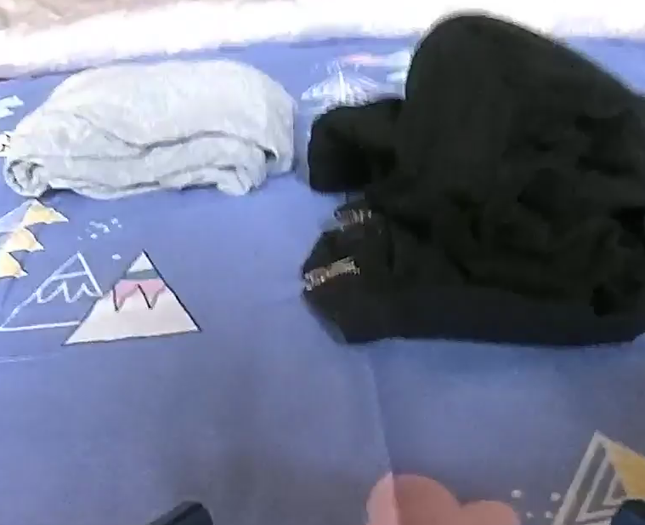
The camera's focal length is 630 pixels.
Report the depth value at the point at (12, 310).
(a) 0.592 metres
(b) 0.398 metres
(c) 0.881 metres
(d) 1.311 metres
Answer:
(b)
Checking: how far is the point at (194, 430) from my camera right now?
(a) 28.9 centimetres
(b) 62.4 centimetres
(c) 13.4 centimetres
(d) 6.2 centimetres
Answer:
(a)
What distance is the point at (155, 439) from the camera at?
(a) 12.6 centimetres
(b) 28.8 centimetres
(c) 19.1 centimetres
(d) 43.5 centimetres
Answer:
(b)
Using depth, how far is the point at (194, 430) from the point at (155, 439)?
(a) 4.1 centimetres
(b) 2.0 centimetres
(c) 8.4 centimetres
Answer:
(b)
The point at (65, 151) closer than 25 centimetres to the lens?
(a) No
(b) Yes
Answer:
(a)
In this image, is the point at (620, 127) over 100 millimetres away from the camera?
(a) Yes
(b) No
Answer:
(a)
